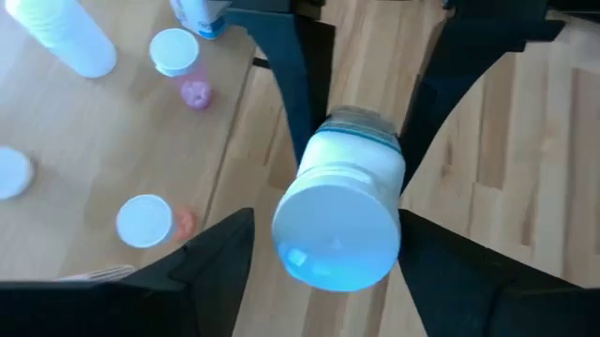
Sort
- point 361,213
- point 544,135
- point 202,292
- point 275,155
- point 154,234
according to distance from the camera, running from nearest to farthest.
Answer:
1. point 202,292
2. point 361,213
3. point 154,234
4. point 275,155
5. point 544,135

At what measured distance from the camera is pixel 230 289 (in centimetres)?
7.9

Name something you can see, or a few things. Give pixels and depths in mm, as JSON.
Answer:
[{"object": "pink bottle", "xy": [179, 60], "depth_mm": 169}, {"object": "shelf board", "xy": [95, 159], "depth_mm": 210}, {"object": "cap", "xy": [337, 229], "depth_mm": 87}]

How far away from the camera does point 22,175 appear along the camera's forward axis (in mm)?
196

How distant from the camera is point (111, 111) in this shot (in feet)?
0.715

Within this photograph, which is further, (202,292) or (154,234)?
(154,234)

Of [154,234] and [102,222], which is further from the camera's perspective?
[102,222]

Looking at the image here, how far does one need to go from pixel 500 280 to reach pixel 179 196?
0.195 metres

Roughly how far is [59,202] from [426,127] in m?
0.232

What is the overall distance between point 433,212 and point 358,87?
18.9cm

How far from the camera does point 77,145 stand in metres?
0.211

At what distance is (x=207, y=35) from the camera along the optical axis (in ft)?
0.755

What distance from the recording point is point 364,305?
351mm

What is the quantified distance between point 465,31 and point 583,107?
477 millimetres

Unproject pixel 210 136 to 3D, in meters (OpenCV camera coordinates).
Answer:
(-0.067, -0.025, 0.221)

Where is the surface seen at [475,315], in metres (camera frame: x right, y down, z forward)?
(0.037, 0.031, 0.065)

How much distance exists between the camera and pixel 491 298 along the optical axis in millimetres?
60

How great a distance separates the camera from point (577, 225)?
1.303ft
